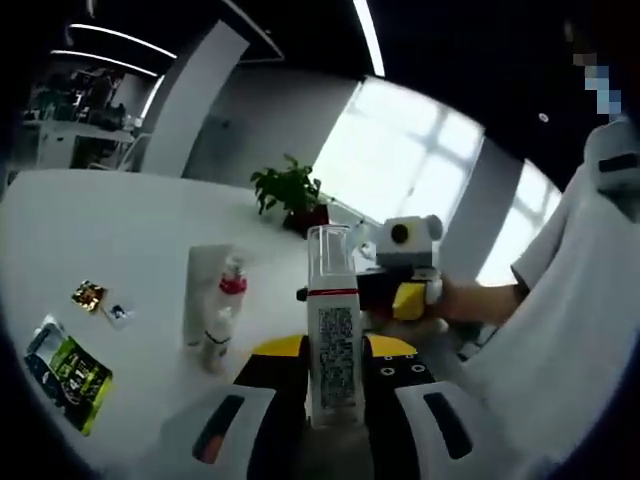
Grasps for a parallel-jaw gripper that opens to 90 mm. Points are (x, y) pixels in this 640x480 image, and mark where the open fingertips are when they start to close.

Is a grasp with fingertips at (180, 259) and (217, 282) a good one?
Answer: Yes

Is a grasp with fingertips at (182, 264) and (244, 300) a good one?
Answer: Yes

